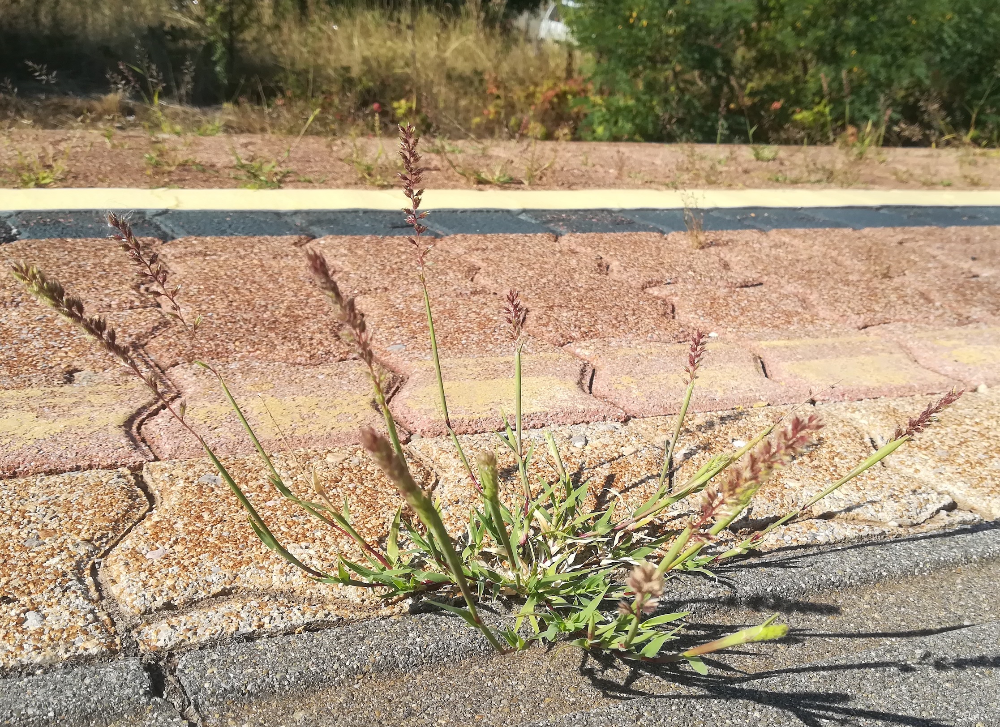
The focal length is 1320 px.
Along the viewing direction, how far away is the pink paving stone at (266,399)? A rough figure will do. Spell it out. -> Eight hundred fifty-three millimetres
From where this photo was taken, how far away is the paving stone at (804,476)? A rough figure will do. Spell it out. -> Eight hundred seven millimetres
